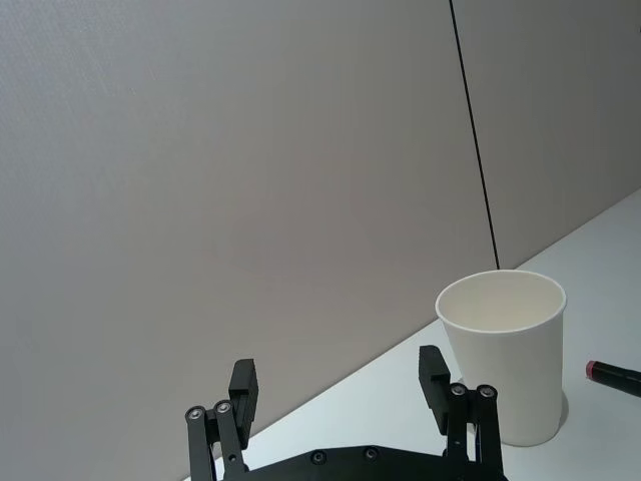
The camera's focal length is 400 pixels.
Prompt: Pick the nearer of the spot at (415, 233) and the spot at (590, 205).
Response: spot at (415, 233)

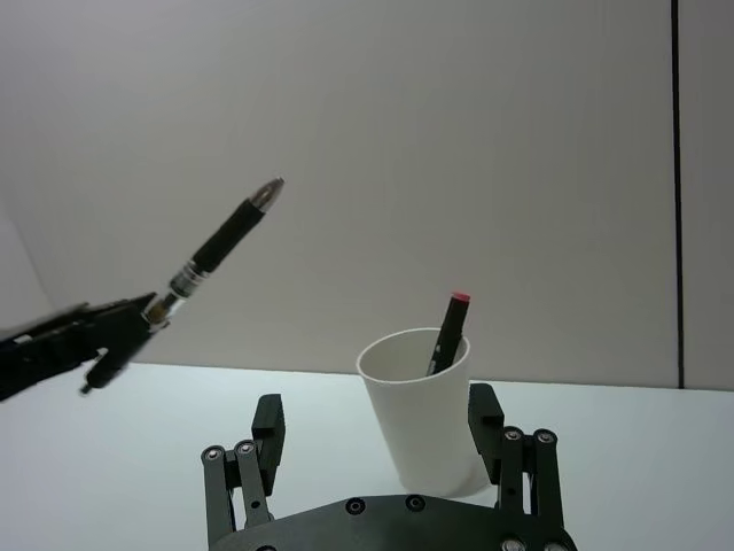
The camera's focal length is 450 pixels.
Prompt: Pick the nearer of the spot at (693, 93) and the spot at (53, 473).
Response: spot at (693, 93)

